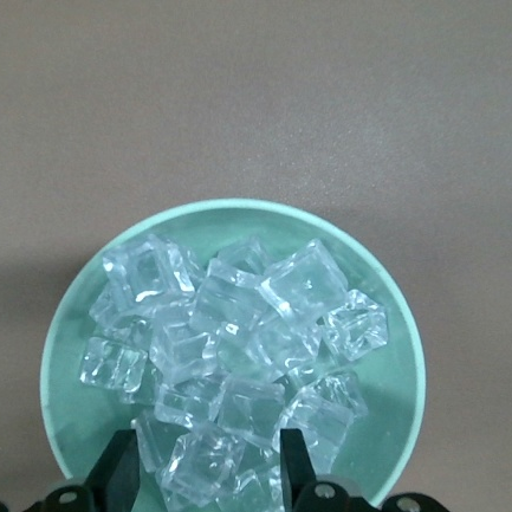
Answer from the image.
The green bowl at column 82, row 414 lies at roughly 0.173m from the camera.
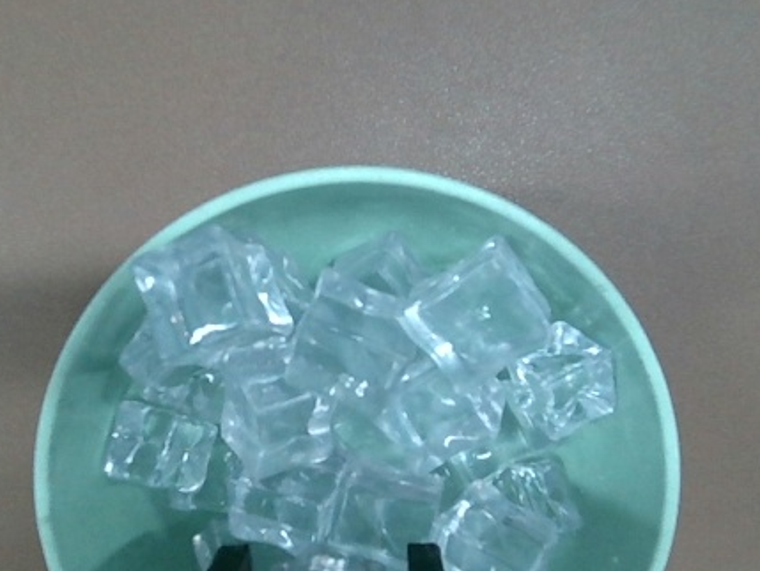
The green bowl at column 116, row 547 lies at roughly 0.156m from the camera.
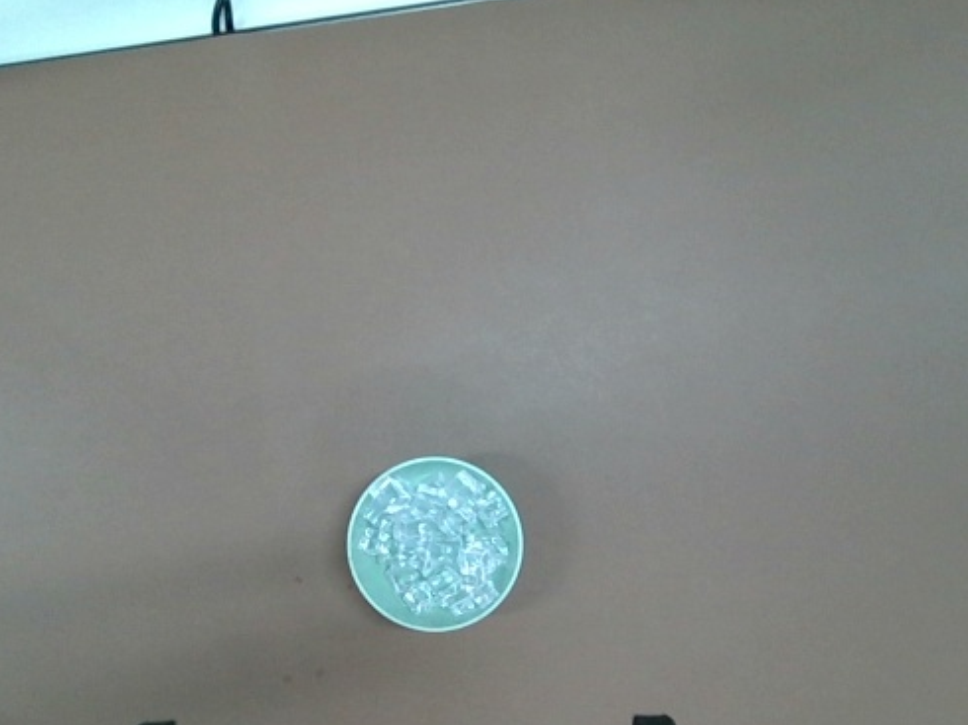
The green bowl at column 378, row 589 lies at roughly 0.598m from the camera.
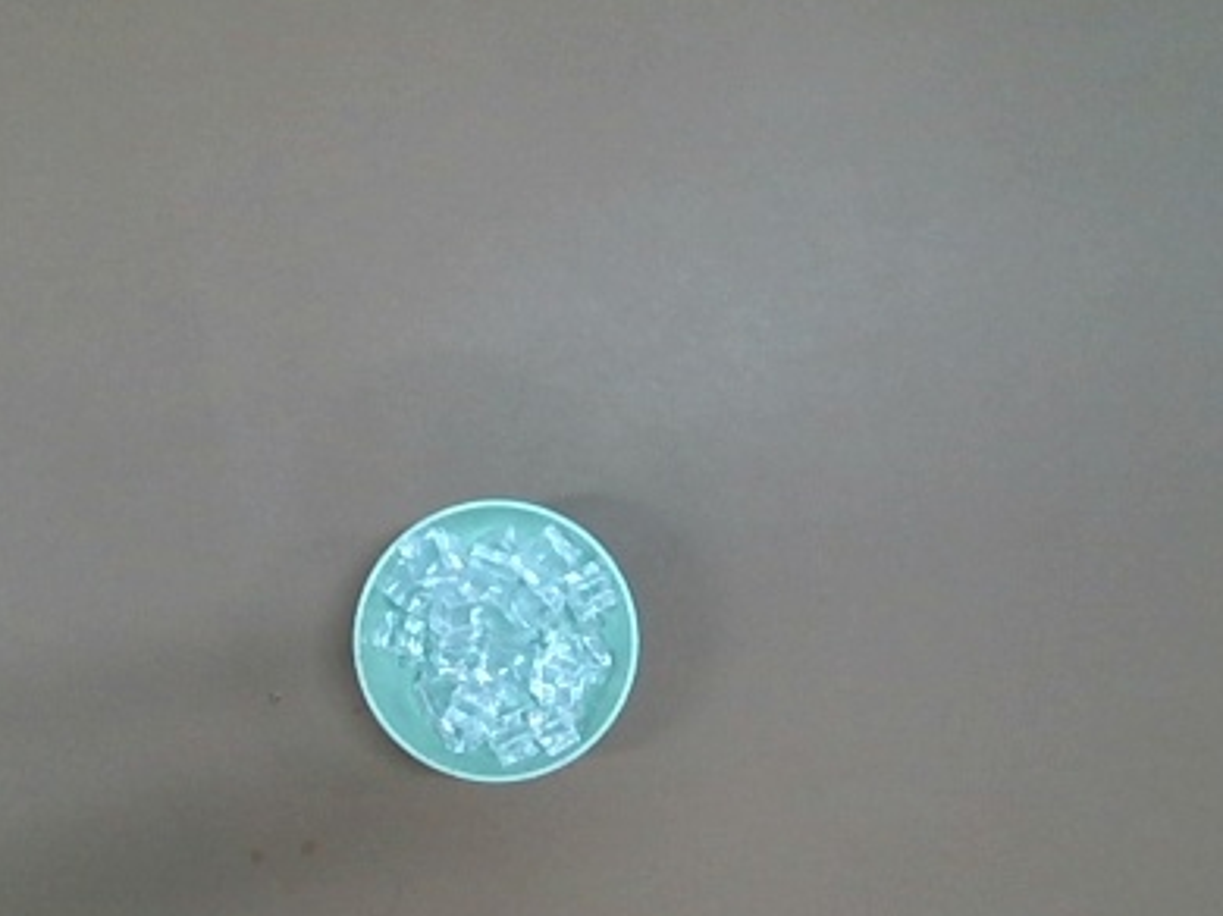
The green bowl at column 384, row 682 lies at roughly 0.586m from the camera.
